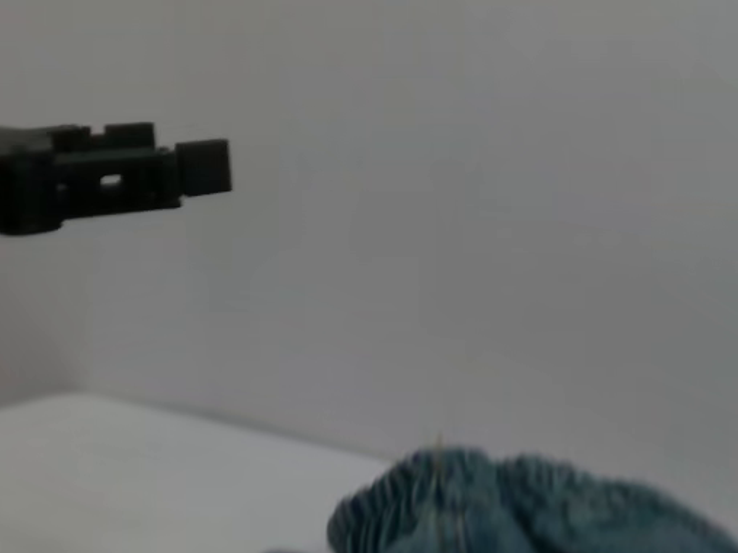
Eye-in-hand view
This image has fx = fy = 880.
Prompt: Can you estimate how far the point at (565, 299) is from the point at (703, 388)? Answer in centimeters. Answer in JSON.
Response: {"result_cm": 8.1}

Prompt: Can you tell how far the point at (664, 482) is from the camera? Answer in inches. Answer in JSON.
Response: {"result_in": 17.6}

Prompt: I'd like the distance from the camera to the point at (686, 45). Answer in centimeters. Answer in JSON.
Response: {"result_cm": 40.9}

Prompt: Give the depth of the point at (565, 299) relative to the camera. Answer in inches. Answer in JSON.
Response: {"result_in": 18.4}

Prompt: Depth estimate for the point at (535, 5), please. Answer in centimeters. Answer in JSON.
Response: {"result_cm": 45.2}

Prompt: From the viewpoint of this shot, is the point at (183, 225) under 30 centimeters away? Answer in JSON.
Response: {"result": false}

